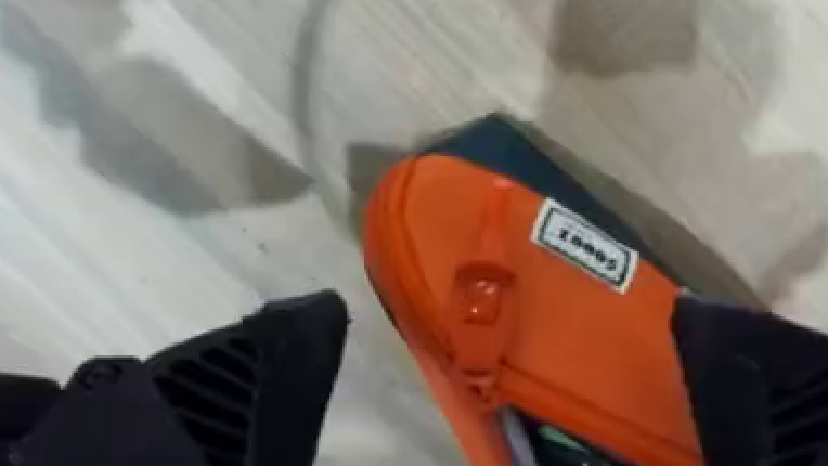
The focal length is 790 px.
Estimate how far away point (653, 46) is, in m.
0.276
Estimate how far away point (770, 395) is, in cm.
14.6
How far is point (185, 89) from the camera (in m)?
0.297
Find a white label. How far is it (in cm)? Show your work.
Pixel: (564, 233)
Opposite edges: (538, 218), (632, 272)
Size in pixels = sqrt((632 - 538)^2 + (272 - 218)^2) = 108 px
Real size ≈ 3.6 cm
Distance from the camera = focal length * real size / size in pixels = 790 * 3.6 / 108 = 26.3 cm
